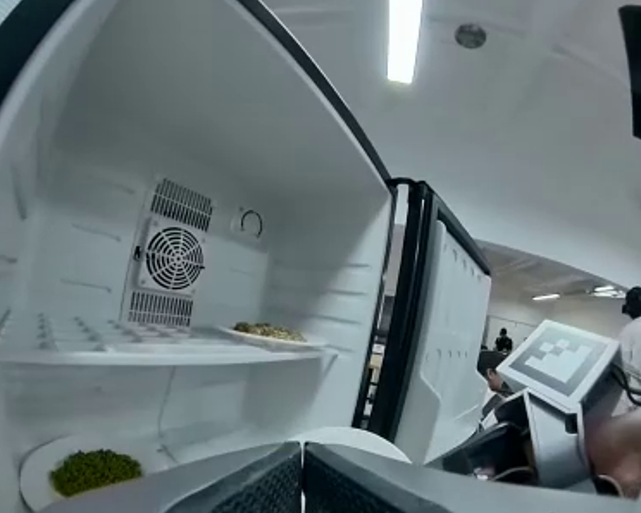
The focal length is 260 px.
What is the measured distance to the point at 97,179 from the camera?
9.12 inches

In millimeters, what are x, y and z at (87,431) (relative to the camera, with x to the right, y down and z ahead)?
(-271, 190, 187)

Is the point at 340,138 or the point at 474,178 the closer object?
the point at 340,138

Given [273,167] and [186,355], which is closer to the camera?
[186,355]

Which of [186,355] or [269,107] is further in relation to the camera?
[269,107]

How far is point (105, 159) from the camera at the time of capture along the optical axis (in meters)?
0.238

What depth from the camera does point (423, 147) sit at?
8.850 feet

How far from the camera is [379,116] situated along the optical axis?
2847 millimetres

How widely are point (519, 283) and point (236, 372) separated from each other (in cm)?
488.2

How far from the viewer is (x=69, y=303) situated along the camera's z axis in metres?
0.200

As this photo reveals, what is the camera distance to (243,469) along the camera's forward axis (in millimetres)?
66

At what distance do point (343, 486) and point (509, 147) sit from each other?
3437mm

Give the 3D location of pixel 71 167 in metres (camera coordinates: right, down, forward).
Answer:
(-0.254, -0.108, 0.206)

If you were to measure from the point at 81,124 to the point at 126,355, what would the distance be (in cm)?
25.7

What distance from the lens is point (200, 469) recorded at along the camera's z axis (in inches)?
2.51

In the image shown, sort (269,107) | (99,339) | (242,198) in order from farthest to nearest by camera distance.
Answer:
1. (242,198)
2. (269,107)
3. (99,339)

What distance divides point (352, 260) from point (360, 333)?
0.340 feet

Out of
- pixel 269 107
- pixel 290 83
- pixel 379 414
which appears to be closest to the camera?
pixel 290 83

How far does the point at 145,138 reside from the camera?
27.1 cm

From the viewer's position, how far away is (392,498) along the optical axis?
52mm

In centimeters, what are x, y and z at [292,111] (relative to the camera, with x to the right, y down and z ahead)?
(-2.5, -13.9, 23.9)

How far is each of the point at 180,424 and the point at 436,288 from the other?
42.1 centimetres

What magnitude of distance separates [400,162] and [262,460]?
2982mm
